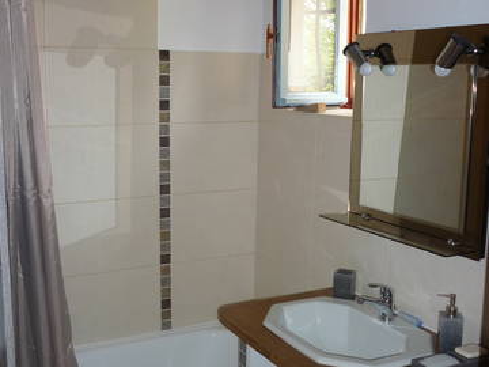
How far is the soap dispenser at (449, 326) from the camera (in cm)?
171.1
